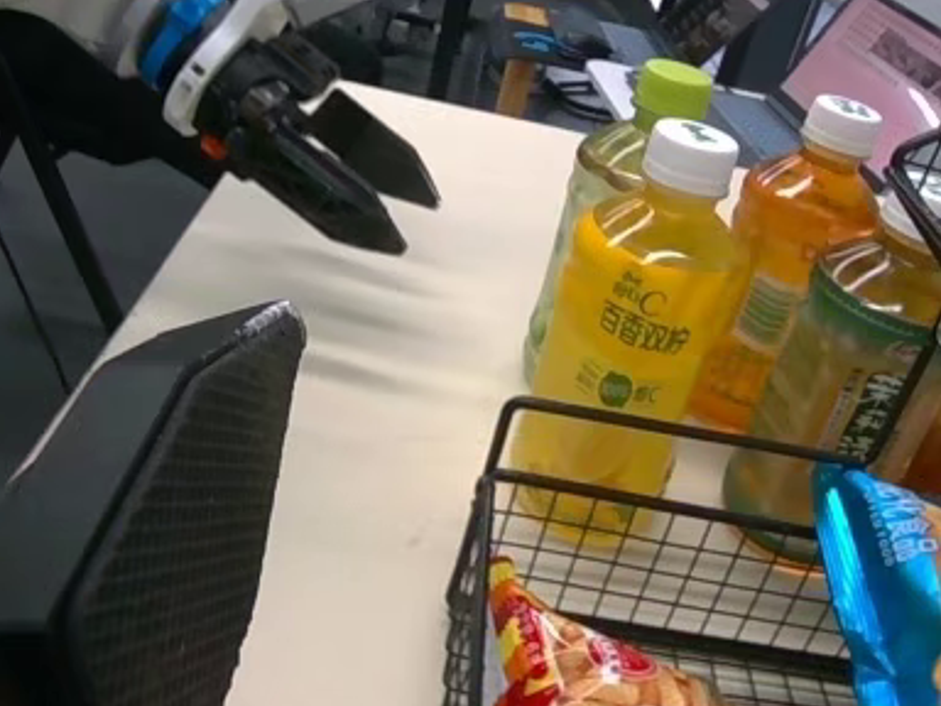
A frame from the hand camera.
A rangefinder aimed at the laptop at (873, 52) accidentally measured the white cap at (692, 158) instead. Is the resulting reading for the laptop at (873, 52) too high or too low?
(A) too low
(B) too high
A
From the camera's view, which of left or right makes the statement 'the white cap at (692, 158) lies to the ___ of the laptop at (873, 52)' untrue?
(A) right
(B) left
A
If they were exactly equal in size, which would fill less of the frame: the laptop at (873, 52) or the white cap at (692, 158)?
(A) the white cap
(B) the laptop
B
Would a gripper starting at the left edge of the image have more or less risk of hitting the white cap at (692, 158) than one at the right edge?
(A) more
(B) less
B
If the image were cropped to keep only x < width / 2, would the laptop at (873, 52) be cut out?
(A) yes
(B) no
A
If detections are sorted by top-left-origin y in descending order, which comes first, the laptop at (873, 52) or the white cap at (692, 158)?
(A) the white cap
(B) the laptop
A
